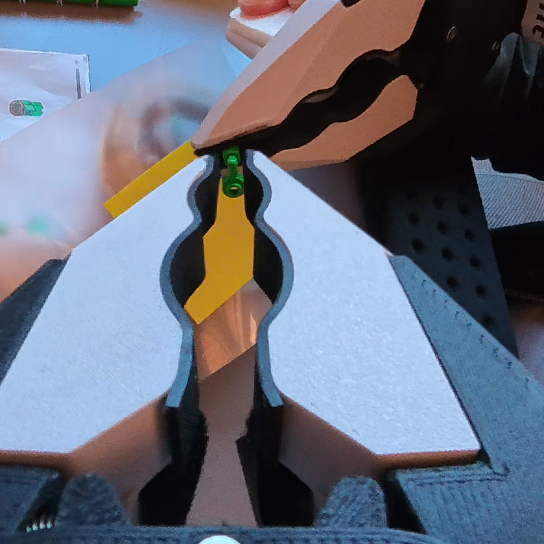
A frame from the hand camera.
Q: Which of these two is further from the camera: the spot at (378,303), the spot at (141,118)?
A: That's the spot at (141,118).
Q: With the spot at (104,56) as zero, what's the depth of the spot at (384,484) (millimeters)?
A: Looks like -283 millimetres.
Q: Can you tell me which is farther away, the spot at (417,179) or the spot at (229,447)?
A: The spot at (417,179), it's more distant.
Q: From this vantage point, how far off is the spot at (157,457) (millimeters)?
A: 76 millimetres, roughly.
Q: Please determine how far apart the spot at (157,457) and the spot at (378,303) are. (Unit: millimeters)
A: Straight line: 41 millimetres.
